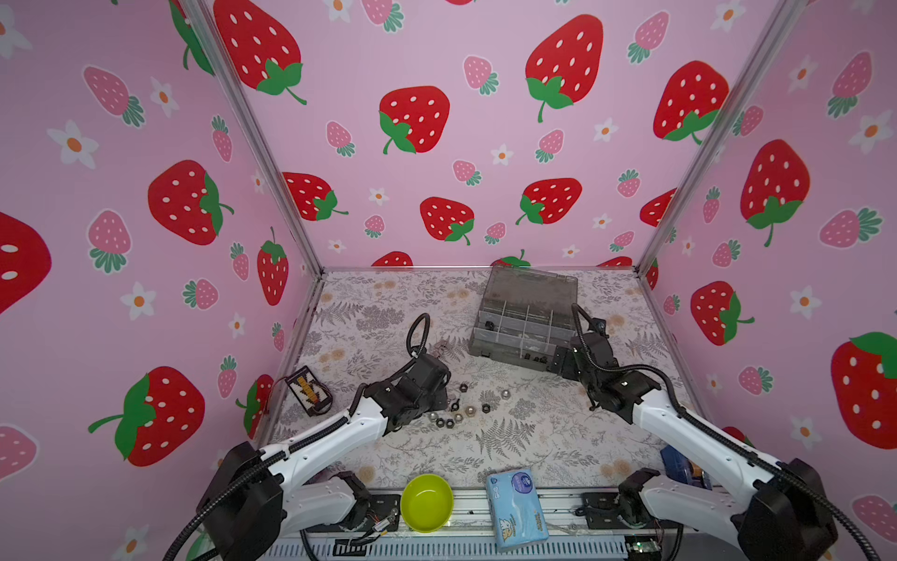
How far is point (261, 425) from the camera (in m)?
0.927
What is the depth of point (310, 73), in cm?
80.5
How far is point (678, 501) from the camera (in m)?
0.565
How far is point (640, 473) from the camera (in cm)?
68.9
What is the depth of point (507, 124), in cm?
89.6
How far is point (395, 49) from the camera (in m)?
0.754
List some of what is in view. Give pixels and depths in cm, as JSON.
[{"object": "blue tissue pack", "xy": [517, 515], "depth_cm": 69.2}, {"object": "lime green bowl", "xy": [427, 501], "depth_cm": 76.3}, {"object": "small black framed card", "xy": [306, 388], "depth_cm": 92.6}, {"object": "grey plastic compartment organizer box", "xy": [529, 306], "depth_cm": 114.9}]
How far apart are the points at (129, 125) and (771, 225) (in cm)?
125.2
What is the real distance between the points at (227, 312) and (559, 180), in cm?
95.8
